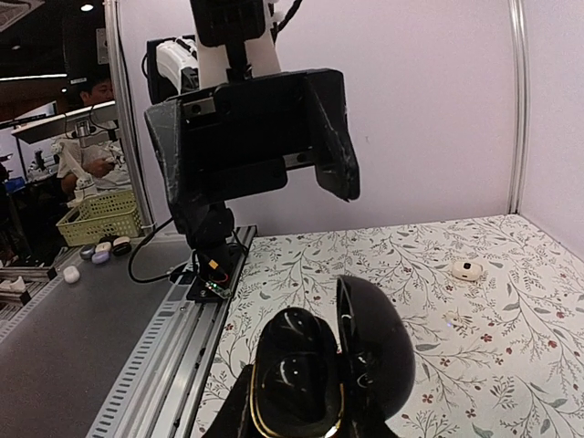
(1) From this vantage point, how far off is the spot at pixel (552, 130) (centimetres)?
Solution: Approx. 53.7 centimetres
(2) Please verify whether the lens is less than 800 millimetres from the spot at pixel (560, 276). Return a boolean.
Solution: True
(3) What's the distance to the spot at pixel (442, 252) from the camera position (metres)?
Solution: Approx. 0.578 metres
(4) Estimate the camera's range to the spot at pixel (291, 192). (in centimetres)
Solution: Approx. 76.1 centimetres
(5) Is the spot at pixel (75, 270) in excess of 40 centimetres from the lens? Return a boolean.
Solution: True
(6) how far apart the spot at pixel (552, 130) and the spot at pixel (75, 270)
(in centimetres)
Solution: Approx. 118.1 centimetres
